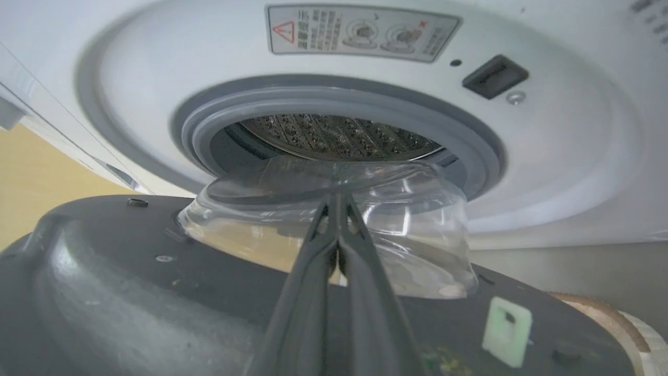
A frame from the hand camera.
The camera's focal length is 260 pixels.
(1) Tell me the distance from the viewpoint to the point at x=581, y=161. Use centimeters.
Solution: approx. 17.9 centimeters
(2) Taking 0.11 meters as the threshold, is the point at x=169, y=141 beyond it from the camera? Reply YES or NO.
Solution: YES
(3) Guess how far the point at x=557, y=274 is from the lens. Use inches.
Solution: approx. 16.9 inches
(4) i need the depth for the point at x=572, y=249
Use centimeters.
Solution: approx. 43.2 centimeters
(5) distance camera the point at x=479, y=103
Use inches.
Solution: approx. 5.7 inches
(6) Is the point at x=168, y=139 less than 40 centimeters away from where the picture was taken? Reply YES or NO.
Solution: YES
